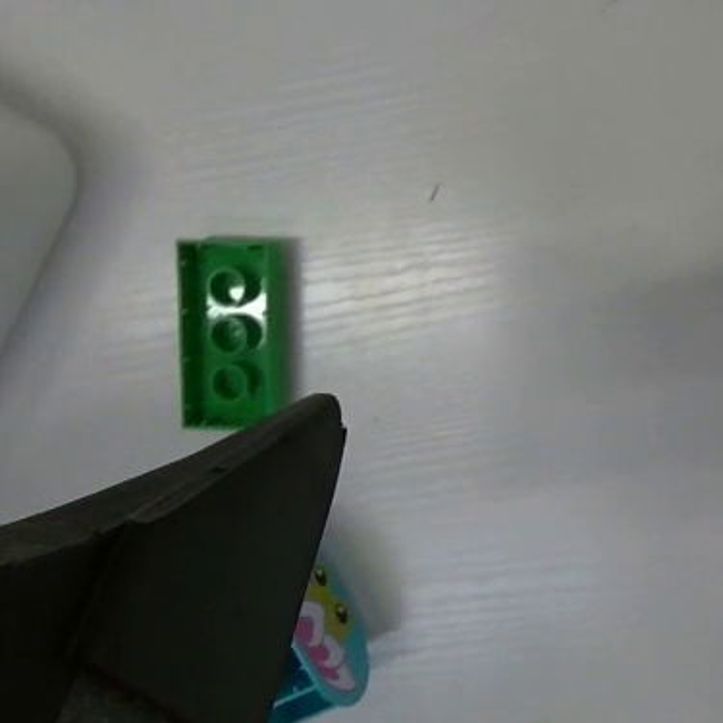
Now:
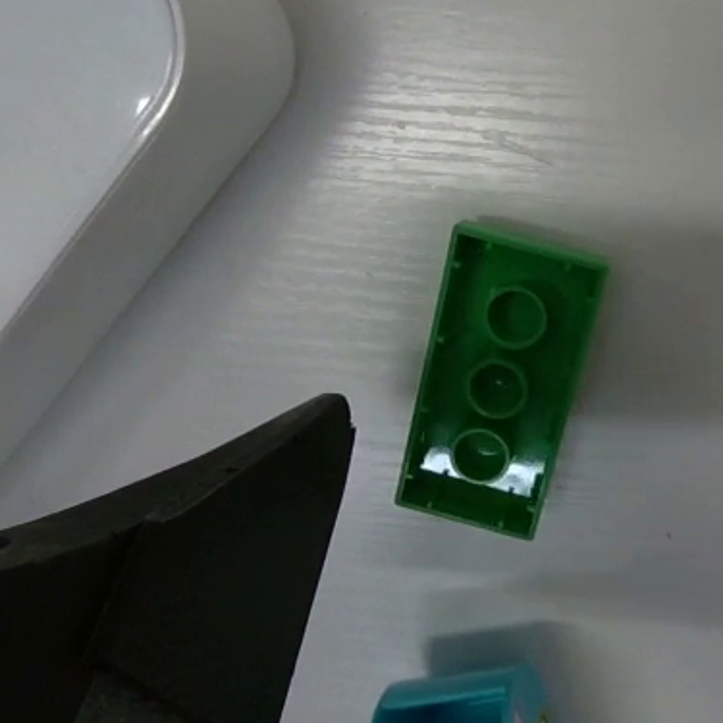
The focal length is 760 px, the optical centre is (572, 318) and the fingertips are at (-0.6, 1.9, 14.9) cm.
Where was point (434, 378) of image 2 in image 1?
[190, 340]
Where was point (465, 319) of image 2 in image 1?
[201, 300]
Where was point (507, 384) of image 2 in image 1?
[235, 332]
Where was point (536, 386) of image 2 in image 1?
[254, 330]
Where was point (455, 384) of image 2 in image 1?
[206, 342]
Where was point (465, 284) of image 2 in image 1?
[196, 277]
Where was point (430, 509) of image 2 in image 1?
[204, 426]
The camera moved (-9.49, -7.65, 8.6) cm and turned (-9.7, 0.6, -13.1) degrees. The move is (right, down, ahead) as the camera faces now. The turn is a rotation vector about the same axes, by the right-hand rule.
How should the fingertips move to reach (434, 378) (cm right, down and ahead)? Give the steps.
Match in image 1: (190, 340)
Lens distortion: small
With the camera's turn undone = (190, 340) rotated by (9.7, -0.6, 13.1) degrees = (192, 121)
Parallax in y = 121 - 378 = -257 px
Pixels from centre = 121 - 318 = -197 px
Depth = (focal length * move down - pixels from centre * move ahead) / parallax = (760 * (-7.65) - (-197) * 8.6) / (-257) = (-5814 - (-1694.2)) / (-257) = -4119.8 / (-257) = 16.0 cm
Right of the camera = (x - centre x) * depth / focal length = (434 - 572) * 16.0 / 760 = -2.9 cm
Down from the camera = (y - centre y) * depth / focal length = (378 - 318) * 16.0 / 760 = 1.3 cm
From the fingertips = (right, down, depth) - fingertips = (-2.9, 1.3, 16.0) - (-0.6, 1.9, 14.9) = (-2.3, -0.6, 1.1) cm
Between the fingers? maybe
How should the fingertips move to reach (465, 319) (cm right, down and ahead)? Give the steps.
Match in image 1: (201, 300)
Lens distortion: small
With the camera's turn undone = (201, 300) rotated by (9.7, -0.6, 13.1) degrees = (210, 82)
Parallax in x = 210 - 465 = -255 px
Pixels from centre = 210 - 572 = -362 px
Depth = (focal length * move right - pixels from centre * move ahead) / parallax = (760 * (-9.49) - (-362) * 8.6) / (-255) = (-7212.4 - (-3113.2)) / (-255) = -4099.2 / (-255) = 16.1 cm
Right of the camera = (x - centre x) * depth / focal length = (465 - 572) * 16.1 / 760 = -2.3 cm
Down from the camera = (y - centre y) * depth / focal length = (319 - 318) * 16.1 / 760 = 0.0 cm
From the fingertips = (right, down, depth) - fingertips = (-2.3, 0.0, 16.1) - (-0.6, 1.9, 14.9) = (-1.7, -1.9, 1.2) cm
Between the fingers? no
